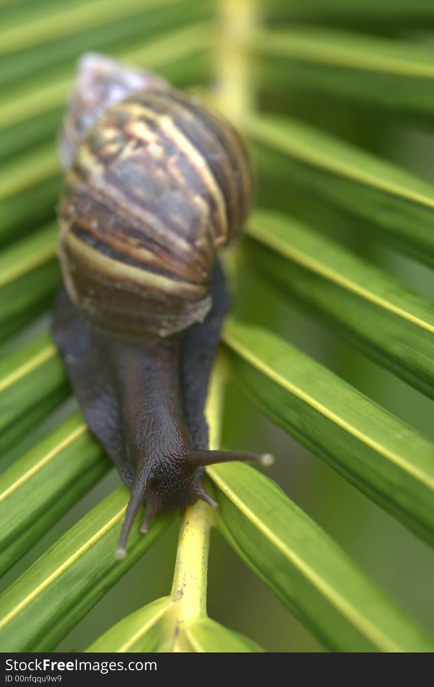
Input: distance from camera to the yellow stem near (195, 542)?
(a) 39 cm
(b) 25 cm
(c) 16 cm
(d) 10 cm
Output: c
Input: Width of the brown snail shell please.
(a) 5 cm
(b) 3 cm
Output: b
